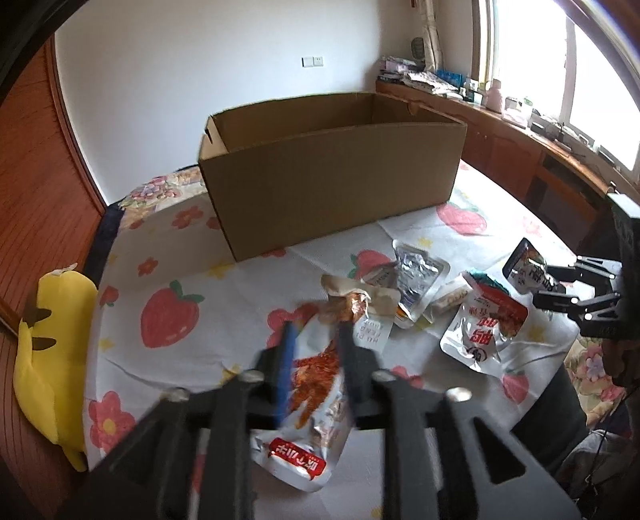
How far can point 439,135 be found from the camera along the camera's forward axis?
0.226m

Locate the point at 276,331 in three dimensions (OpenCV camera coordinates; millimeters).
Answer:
(-35, 56, 202)

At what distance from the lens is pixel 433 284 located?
205 millimetres

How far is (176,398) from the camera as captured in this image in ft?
0.215

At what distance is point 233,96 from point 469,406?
2020 mm

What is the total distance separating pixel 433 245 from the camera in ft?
0.859

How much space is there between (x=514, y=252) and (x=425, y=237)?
11.2 cm

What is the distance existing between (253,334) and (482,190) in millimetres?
422

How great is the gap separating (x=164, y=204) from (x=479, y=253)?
101.6 cm

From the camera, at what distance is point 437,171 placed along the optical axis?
0.267m

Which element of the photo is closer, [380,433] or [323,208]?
[380,433]

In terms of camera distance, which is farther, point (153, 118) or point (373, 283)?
point (153, 118)

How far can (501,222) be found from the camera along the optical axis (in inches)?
11.31

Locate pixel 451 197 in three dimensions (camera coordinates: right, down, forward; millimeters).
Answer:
(207, -106, 331)

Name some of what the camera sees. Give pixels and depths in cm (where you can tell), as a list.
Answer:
- beige bar [448, 300]: 19.4 cm
- yellow plush toy [52, 348]
- open cardboard box [332, 176]: 22.4 cm
- strawberry-print bedcover [168, 264]: 26.6 cm
- silver packet [420, 276]: 21.0 cm
- red-and-white pouch [484, 328]: 16.9 cm

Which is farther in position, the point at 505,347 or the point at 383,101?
the point at 383,101

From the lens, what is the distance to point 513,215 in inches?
11.77

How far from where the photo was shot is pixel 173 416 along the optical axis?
0.057m
